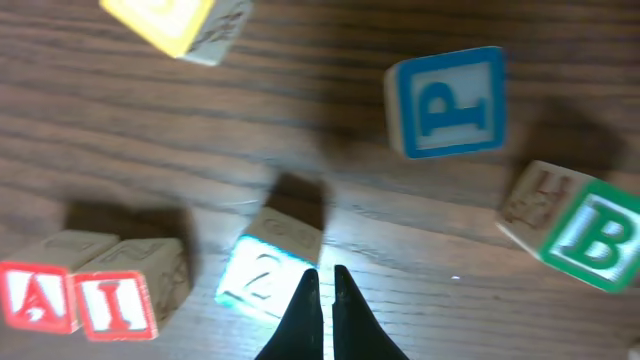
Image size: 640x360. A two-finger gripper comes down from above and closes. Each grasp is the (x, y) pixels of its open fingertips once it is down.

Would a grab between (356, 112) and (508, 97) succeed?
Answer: Yes

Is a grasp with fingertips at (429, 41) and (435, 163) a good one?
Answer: Yes

